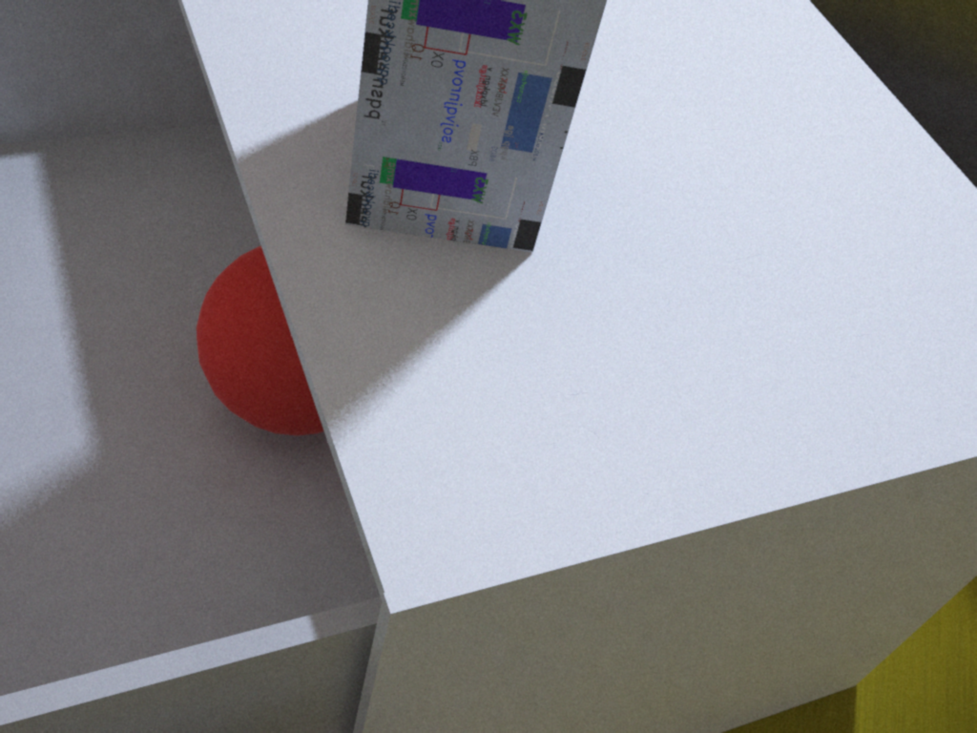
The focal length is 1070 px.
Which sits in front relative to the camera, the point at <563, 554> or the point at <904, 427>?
The point at <563, 554>

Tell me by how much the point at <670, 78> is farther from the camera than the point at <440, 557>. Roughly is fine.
Around 17 cm

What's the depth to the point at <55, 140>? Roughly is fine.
Around 55 cm

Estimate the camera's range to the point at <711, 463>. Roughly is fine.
Around 34 cm

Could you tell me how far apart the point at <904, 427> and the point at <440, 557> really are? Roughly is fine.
Around 17 cm

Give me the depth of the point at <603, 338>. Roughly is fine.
Around 37 cm

